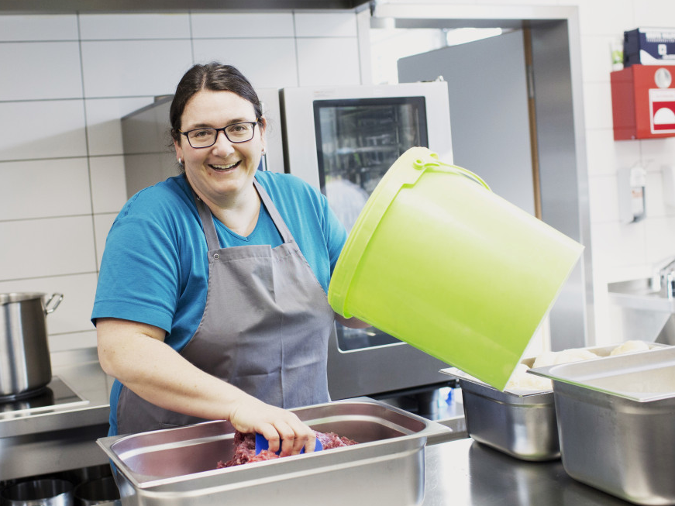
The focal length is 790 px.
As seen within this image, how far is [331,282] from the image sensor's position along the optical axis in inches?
39.8

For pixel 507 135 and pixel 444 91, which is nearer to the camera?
pixel 444 91

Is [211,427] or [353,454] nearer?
[353,454]

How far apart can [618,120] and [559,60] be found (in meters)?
0.35

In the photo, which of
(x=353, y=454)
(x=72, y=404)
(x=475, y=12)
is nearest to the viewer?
(x=353, y=454)

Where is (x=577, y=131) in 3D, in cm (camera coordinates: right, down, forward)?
(97, -49, 324)

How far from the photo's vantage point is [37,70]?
2.41 metres

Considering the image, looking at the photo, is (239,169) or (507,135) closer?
(239,169)

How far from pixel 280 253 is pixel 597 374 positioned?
1.86 feet

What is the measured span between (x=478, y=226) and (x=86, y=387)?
1.58 metres

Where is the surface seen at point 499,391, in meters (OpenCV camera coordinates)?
(0.25, 0.22, 1.25)

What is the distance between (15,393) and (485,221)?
5.12 ft

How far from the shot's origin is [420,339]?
997 mm

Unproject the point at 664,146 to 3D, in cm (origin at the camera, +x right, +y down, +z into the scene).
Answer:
(140, -46, 348)

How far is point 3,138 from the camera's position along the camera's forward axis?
7.82 ft

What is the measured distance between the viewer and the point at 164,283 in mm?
1235

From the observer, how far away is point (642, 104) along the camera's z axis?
3240 millimetres

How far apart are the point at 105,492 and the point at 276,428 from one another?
1296 mm

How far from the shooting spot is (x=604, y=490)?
111 centimetres

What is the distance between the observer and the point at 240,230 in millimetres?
1410

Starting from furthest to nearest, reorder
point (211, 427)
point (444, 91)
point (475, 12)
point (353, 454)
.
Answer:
point (475, 12)
point (444, 91)
point (211, 427)
point (353, 454)

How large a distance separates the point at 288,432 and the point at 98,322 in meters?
0.38

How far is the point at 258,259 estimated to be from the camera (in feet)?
4.51
